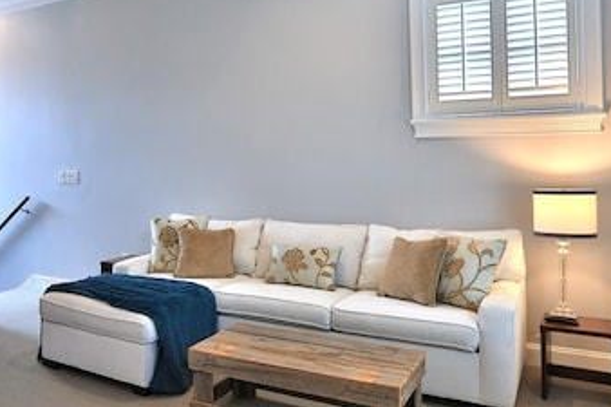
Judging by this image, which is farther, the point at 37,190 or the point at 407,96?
the point at 37,190

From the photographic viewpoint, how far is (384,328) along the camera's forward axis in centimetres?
345

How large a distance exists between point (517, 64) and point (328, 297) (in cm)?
188

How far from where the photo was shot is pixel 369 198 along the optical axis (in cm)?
443

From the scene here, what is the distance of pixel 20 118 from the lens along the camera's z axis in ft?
18.9

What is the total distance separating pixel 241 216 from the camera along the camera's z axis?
15.9 feet

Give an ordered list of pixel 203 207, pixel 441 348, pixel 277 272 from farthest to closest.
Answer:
1. pixel 203 207
2. pixel 277 272
3. pixel 441 348

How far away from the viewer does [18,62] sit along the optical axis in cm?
572

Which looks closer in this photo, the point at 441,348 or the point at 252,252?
the point at 441,348

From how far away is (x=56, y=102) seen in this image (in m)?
5.55

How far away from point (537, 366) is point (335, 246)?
1409 millimetres

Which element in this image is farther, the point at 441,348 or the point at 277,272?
the point at 277,272

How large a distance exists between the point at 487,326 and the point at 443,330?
21 centimetres

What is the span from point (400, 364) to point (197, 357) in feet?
3.10

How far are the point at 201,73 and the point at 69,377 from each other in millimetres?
2653

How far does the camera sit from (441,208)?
13.9ft

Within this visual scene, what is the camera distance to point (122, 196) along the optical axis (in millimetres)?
5312

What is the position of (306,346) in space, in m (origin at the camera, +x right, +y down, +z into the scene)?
(-0.01, 0.70, 3.00)

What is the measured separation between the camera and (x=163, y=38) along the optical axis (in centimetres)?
502

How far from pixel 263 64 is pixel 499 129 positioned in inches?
70.8

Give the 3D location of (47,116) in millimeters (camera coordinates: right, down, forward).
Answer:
(-2626, -880, 5606)

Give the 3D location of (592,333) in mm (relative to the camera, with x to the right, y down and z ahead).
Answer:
(1437, 655, 3420)

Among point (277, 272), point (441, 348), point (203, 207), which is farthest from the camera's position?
point (203, 207)
